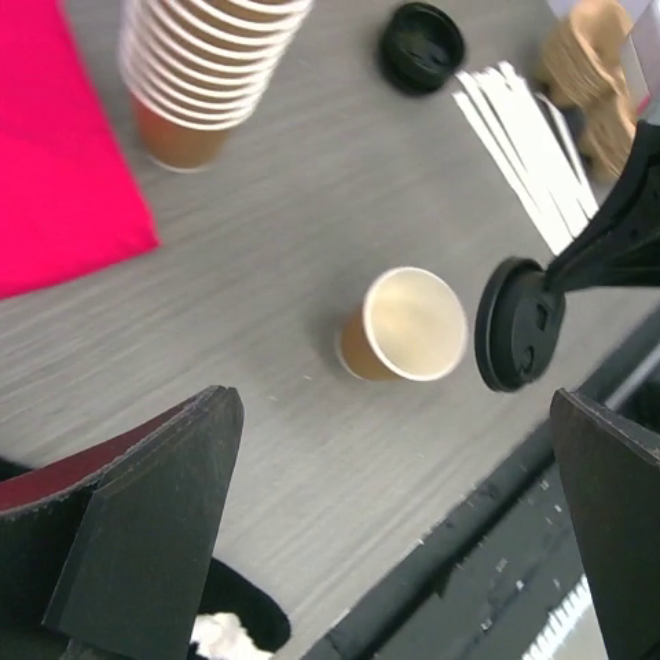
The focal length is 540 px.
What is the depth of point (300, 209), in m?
0.49
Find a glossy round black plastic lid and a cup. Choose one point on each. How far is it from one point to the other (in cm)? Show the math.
Glossy round black plastic lid: at (520, 316), depth ≈ 32.6 cm
Cup: at (407, 333), depth ≈ 43.7 cm
Gap in the image plane ≈ 6.9 cm
Depth gap = 43.7 - 32.6 = 11.1 cm
Straight-line distance = √(gap in the image plane² + depth gap²) = √(6.9² + 11.1²) = 13.1 cm
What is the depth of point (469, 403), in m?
0.53
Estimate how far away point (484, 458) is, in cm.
52.1
